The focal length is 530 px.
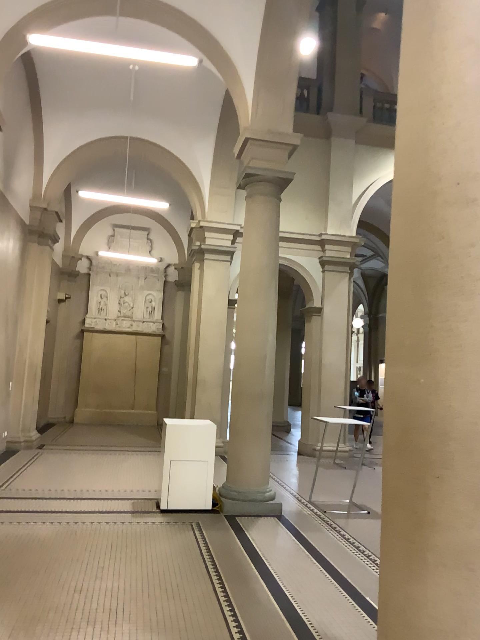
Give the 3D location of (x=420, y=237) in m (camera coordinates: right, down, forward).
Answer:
(0.86, -0.36, 2.54)

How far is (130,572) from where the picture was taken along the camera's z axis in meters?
4.13

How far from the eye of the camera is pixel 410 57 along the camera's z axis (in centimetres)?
270

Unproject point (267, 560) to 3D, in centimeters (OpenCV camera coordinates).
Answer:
(24, 209, 450)

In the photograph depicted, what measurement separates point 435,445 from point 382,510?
0.41 metres

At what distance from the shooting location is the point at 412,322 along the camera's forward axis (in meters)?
2.52

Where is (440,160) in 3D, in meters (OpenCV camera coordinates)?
(0.95, -0.73, 2.52)

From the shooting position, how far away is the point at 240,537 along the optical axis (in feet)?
16.3

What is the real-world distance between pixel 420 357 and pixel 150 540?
3.38 m

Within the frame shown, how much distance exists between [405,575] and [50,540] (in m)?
3.34

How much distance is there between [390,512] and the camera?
244 centimetres

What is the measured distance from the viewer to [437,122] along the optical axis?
2.56 m

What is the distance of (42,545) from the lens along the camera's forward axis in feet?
14.6

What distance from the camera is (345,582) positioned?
13.6 feet

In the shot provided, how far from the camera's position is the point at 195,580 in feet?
13.4
